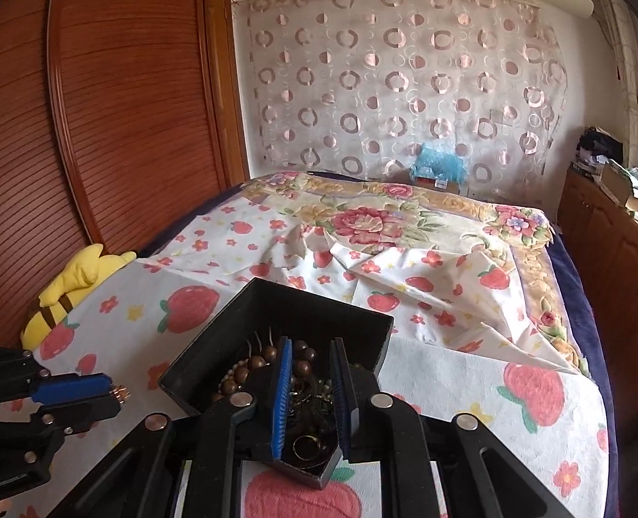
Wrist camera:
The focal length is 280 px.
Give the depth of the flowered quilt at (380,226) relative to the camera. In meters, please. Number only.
1.000
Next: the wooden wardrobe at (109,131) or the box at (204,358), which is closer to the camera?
box
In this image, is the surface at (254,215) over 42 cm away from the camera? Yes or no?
yes
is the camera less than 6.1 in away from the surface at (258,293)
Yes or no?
no
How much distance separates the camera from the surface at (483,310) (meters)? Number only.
0.531
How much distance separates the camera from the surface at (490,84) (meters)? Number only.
1.263
